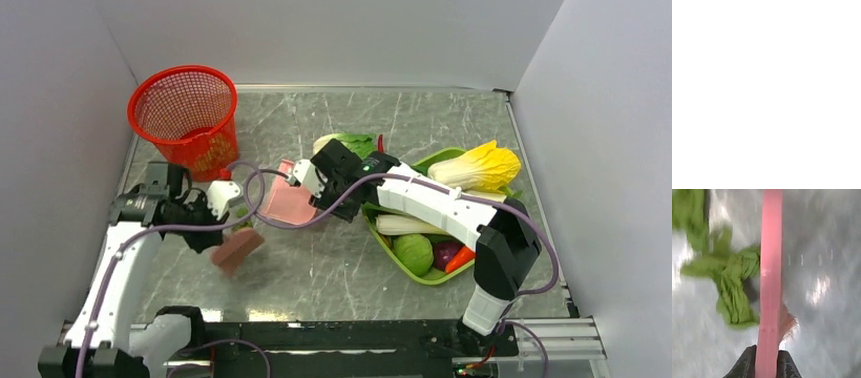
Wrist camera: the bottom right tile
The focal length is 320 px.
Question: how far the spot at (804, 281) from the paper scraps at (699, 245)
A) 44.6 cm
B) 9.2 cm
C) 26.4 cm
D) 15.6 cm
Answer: B

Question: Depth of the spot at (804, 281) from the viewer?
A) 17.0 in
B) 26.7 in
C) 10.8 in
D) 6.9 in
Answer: C

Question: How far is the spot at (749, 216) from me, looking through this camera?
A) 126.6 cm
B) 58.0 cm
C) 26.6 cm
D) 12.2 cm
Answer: C

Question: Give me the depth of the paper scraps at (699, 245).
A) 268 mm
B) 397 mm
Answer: A

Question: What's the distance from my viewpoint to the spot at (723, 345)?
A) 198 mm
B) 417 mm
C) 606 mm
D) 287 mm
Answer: D

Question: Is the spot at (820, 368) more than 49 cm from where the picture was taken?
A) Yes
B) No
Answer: B

